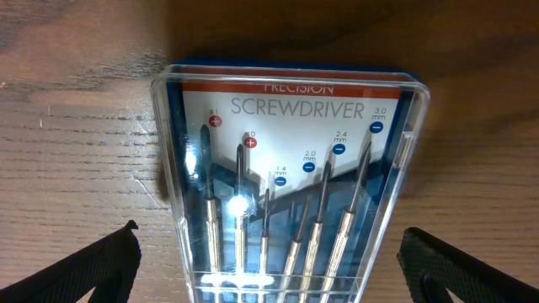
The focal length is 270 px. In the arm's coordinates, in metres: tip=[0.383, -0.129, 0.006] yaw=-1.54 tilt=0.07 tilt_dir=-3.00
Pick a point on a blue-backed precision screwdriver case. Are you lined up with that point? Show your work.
Blue-backed precision screwdriver case: at (286, 169)
Where the gripper would land: (266, 225)
Offset right in the picture ≈ 0.007 m
Offset up in the picture ≈ 0.026 m
Picture right, in the arm's axes = (cos(yaw), sin(yaw)) = (cos(-1.54), sin(-1.54)) = (0.031, -1.000)
Picture up, in the arm's axes = (-sin(yaw), cos(yaw)) = (1.000, 0.031)
Move = offset right · picture right + offset up · picture up = 0.007 · (0.031, -1.000) + 0.026 · (1.000, 0.031) = (0.026, -0.006) m
New position = tip + move = (0.383, -0.129) + (0.026, -0.006) = (0.409, -0.135) m
Length of the move = √(0.026² + (-0.006)²) = 0.027 m
Lined up (within 0.02 m)? 0.027 ≥ 0.02, so no
